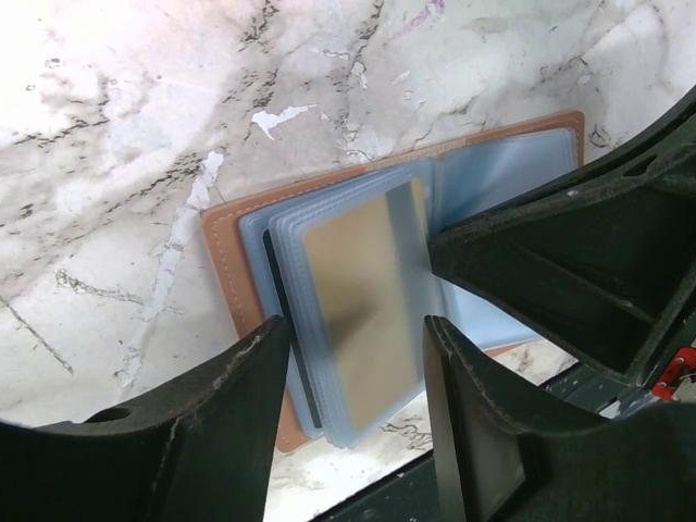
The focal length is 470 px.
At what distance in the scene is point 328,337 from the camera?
170mm

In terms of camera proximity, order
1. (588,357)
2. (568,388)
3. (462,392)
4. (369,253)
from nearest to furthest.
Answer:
(462,392)
(588,357)
(369,253)
(568,388)

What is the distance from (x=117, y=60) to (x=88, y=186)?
0.04 m

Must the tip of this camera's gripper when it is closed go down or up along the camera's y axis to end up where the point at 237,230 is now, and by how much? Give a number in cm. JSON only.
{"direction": "up", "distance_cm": 3.1}

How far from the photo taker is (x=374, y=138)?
16.6 centimetres

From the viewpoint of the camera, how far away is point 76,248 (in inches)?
5.72

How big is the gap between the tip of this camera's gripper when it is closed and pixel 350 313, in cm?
2.3

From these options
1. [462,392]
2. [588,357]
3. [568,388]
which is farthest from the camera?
[568,388]

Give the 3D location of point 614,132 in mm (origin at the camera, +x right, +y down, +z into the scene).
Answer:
(121, -59, 205)

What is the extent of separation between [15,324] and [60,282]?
1.8cm

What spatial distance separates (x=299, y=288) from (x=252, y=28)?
0.265 ft

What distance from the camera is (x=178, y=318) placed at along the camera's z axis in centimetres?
16.4

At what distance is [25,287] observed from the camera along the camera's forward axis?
0.14m

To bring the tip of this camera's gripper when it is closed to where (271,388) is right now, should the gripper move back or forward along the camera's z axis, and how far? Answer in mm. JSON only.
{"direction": "back", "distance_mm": 30}

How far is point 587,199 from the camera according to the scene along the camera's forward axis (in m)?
0.13

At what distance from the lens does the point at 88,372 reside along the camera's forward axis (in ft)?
0.52

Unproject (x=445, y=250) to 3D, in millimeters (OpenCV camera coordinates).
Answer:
(36, -4, 172)

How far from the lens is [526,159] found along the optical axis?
181mm

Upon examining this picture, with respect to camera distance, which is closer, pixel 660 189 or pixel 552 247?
pixel 660 189

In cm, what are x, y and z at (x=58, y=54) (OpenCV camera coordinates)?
(-7.5, -5.4, 12.8)

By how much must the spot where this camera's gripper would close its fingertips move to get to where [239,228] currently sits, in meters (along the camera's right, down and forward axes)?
(-0.039, -0.031, 0.008)

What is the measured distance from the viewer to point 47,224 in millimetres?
140

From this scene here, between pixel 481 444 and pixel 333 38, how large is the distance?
12.9 centimetres

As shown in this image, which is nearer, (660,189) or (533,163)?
(660,189)

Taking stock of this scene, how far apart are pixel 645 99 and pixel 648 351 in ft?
0.44

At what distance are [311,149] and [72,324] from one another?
94 millimetres

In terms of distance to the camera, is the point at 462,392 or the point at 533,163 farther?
the point at 533,163
